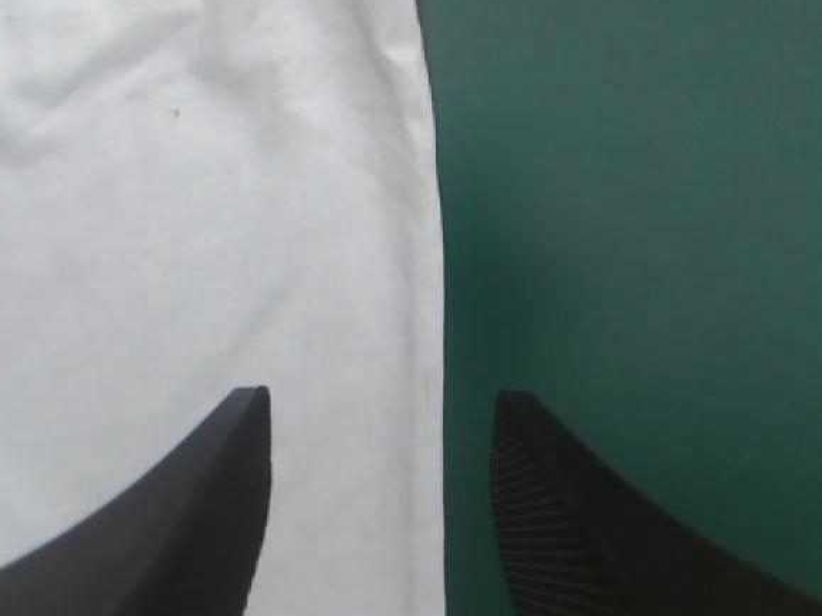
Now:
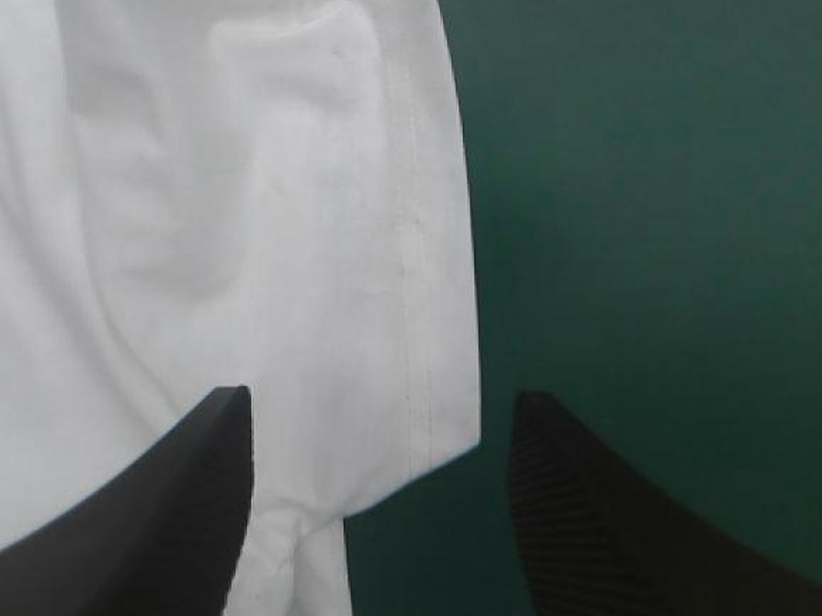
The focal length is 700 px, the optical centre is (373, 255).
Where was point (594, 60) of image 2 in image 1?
[717, 374]
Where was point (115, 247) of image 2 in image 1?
hidden
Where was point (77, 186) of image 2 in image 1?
hidden
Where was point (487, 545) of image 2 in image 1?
out of view
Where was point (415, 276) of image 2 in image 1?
hidden
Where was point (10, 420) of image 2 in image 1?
out of view
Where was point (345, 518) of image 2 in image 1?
out of view
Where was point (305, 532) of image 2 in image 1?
out of view
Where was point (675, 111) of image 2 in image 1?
[791, 426]
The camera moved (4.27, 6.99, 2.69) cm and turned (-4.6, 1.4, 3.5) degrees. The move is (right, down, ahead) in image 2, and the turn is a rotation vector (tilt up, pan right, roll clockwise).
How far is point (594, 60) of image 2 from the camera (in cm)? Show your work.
Same point in image 1: (717, 374)
Lens distortion: small
With the camera's turn undone = (717, 374) rotated by (4.6, -1.4, -3.5) degrees = (698, 296)
Disparity in y = 296 − 60 = 236 px
Pixels from centre = 296 − 255 = 41 px
Depth = (focal length × move down − pixels from centre × move ahead) / disparity = (700 × 6.99 − 41 × 2.69) / 236 = (4893 − 110.29) / 236 = 4782.71 / 236 = 20.3 cm
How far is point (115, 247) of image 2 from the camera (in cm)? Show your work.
Same point in image 1: hidden, so can't triangulate
Depth by eye ≈ 22.3 cm
